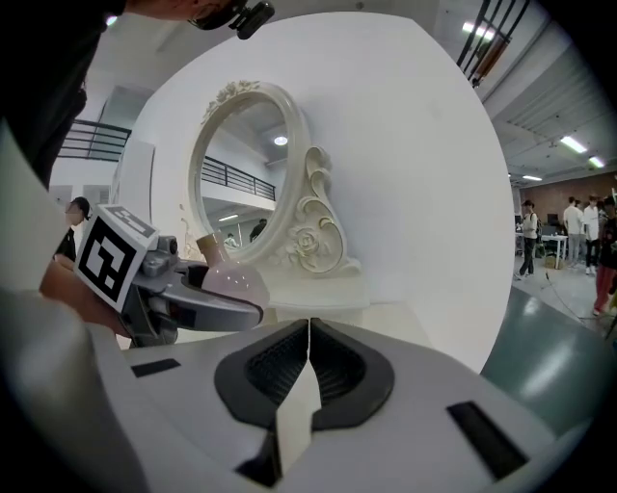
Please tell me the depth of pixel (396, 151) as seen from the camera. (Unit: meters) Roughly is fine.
0.28 m
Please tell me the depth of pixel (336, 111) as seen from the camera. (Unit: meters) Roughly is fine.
0.30 m
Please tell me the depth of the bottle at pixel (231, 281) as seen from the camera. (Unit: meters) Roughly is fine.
0.15 m
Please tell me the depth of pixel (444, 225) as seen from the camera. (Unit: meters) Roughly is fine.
0.27 m
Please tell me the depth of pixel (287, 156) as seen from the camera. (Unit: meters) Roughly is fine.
0.33 m
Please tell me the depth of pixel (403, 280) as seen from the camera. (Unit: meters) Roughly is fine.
0.31 m
